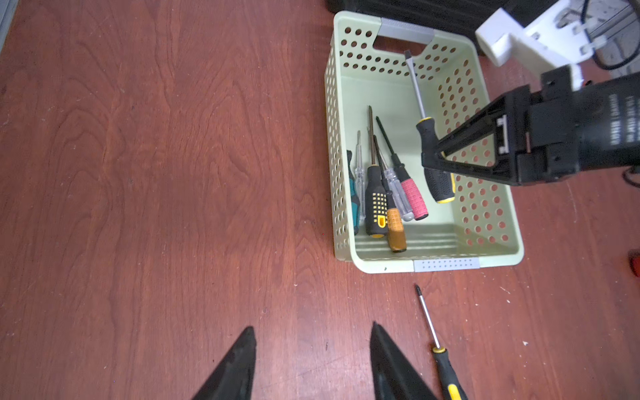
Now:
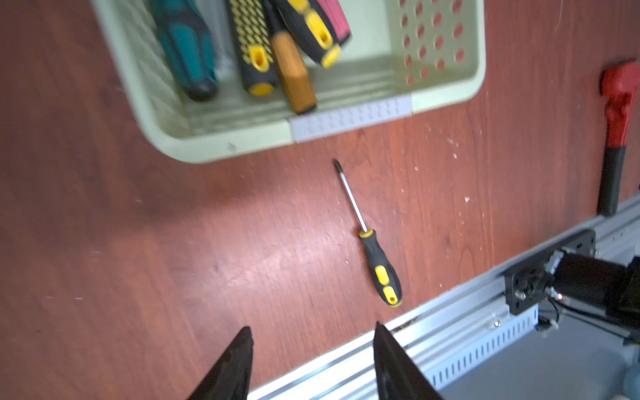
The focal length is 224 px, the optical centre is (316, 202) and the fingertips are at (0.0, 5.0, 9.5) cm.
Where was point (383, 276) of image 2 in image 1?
[456, 396]
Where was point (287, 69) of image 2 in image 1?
[392, 227]
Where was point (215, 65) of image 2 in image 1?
[359, 220]
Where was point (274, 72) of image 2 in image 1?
[387, 228]
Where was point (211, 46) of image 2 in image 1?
[359, 212]
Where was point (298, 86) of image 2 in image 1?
[396, 236]
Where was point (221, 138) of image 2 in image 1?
[381, 263]
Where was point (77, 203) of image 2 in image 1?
[265, 278]
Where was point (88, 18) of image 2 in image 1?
[302, 190]
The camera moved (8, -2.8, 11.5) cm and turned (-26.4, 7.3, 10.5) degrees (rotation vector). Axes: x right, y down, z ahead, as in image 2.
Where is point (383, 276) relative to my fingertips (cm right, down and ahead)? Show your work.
In image 1: (456, 396)
Lens distortion: small, but non-square pixels can throw off triangulation
Depth: about 22.9 cm
Right of the camera: about 6.8 cm
Down from the camera: about 7.1 cm
From the fingertips = (right, down, depth) - fingertips = (6.8, 7.1, 22.9) - (0.0, 5.0, 9.5) = (6.8, 2.1, 13.4) cm
Between the fingers? no
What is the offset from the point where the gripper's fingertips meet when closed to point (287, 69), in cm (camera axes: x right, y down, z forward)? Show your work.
In image 1: (392, 227)
Lens distortion: small
Corrected for the turn = (392, 227) rotated by (26.4, -7.3, -10.5) degrees = (359, 109)
Shift in x = 359 - 287 = 72 px
Pixels from centre = 359 - 316 = 43 px
Depth = (focal length * move right - pixels from centre * move ahead) / shift = (224 * 8 - 43 * 11.5) / 72 = (1792 - 494.5) / 72 = 1297.5 / 72 = 18.0 cm
Right of the camera: about -2.4 cm
Down from the camera: about -9.9 cm
From the fingertips = (right, down, depth) - fingertips = (-2.4, -9.9, 18.0) - (0.0, 5.0, 9.5) = (-2.4, -14.9, 8.5) cm
Between the fingers? no
